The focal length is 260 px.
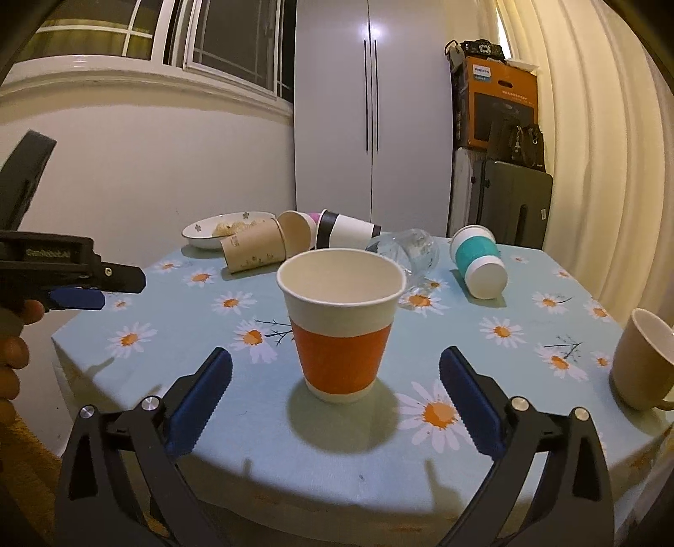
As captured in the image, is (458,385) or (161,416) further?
(458,385)

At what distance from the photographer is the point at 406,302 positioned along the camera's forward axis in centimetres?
28.9

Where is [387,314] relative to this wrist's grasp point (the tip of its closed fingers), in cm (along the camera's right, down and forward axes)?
(2.7, -1.8, 0.4)

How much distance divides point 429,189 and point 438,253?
134.6 cm

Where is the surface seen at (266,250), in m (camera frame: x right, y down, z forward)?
(-0.096, -0.041, 0.356)

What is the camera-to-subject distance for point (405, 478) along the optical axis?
0.367ft

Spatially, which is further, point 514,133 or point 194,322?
point 514,133

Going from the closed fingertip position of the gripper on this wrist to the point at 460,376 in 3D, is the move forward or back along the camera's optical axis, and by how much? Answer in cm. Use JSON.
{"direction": "back", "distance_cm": 4.1}

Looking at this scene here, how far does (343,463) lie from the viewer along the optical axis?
0.124 metres

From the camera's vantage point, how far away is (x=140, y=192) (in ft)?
1.871

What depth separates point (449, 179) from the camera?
4.615 feet

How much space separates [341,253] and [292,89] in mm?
1794

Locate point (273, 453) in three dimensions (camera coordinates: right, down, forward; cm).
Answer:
(-3.7, 10.7, 12.9)

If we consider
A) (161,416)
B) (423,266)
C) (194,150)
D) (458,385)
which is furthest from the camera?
(194,150)

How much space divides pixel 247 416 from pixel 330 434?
0.193ft

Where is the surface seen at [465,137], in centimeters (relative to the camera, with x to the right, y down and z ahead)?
(72.0, -77.7, 112.8)

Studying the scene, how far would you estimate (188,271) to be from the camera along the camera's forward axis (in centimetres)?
37.4

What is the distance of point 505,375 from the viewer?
0.175 m

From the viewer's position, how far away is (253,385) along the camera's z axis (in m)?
0.181

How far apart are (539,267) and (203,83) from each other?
114.1 cm

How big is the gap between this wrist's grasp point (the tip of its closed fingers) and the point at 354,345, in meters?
0.012

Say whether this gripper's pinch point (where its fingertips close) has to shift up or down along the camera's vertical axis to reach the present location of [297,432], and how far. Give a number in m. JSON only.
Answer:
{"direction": "down", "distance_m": 0.062}

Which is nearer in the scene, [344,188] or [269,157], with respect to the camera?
[269,157]

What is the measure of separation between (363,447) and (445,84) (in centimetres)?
176.5

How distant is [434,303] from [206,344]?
0.820 ft

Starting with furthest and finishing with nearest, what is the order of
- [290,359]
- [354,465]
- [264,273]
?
[264,273]
[290,359]
[354,465]

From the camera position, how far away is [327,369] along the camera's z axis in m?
0.148
